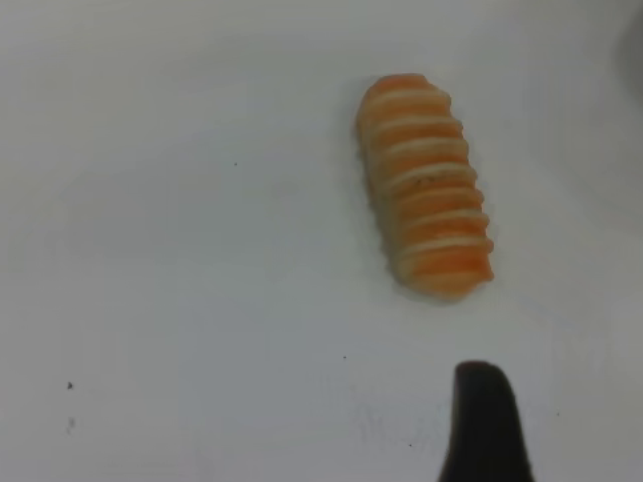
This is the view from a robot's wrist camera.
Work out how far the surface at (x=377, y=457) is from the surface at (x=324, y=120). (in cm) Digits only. 21.4
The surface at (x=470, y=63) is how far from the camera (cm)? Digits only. 54.7
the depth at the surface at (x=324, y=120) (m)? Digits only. 0.526
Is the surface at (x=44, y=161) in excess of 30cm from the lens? Yes.
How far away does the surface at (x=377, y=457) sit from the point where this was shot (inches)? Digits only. 17.6
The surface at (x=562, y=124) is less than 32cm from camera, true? No.
